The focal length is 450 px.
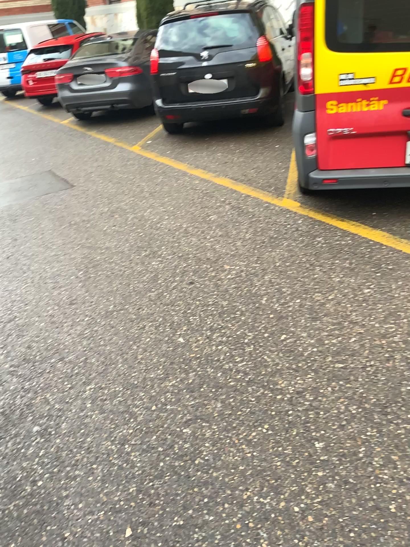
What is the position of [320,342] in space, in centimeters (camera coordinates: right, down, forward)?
(59, 38, 230)

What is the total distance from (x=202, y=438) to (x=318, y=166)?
7.28ft

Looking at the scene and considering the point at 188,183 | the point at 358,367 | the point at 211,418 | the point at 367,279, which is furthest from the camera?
the point at 188,183

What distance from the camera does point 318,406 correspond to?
194 cm

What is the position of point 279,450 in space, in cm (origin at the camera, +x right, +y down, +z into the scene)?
(30, 72, 177)

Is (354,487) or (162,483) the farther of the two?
(162,483)

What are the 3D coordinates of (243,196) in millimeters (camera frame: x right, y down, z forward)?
(367, -661, 4227)

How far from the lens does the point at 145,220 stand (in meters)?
4.02

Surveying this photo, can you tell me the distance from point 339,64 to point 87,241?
2.30 metres

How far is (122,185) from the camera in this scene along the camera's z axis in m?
4.92

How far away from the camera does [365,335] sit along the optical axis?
231 cm

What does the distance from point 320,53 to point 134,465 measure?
2737 mm

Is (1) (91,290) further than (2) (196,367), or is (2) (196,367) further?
(1) (91,290)

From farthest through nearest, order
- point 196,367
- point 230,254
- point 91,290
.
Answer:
point 230,254, point 91,290, point 196,367

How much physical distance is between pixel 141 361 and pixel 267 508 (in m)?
1.00

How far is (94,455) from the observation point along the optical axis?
6.12ft

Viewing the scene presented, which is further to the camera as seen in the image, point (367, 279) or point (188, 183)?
point (188, 183)

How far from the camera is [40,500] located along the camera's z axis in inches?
67.4

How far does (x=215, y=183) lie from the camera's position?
4.62 metres

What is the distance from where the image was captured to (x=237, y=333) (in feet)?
8.03

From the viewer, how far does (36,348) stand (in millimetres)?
2543

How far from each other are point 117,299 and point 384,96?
2215 mm

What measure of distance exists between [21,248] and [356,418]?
299 cm
